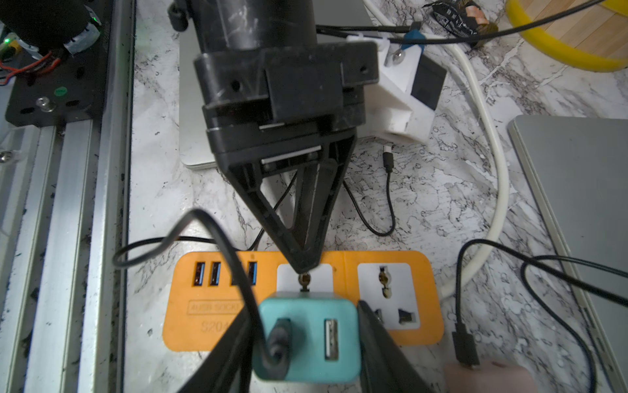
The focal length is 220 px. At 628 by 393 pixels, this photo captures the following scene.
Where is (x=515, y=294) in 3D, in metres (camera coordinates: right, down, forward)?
(0.158, 0.073, 0.166)

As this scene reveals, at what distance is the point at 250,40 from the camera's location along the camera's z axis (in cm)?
8.6

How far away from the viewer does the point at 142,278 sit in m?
0.155

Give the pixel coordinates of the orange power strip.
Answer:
(177, 307)

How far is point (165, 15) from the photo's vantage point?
0.258 meters

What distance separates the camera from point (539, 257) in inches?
6.85

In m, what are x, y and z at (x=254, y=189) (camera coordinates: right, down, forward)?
(-0.024, -0.001, 0.101)

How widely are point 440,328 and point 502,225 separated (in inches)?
4.25

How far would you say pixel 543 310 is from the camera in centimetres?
16.3

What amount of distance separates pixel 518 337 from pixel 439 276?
0.062 metres

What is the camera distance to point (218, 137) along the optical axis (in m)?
0.083

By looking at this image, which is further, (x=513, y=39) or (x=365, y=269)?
(x=513, y=39)

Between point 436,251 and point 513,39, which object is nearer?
point 436,251

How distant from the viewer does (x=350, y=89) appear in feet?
0.306

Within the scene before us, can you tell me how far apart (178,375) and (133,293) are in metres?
0.059

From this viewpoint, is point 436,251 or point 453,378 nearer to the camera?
point 453,378

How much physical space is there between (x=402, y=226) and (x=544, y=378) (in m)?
0.125

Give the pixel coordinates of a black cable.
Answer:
[237, 272]

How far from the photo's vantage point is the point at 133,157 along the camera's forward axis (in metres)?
0.189

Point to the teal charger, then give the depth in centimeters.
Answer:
(306, 336), 8.1 centimeters
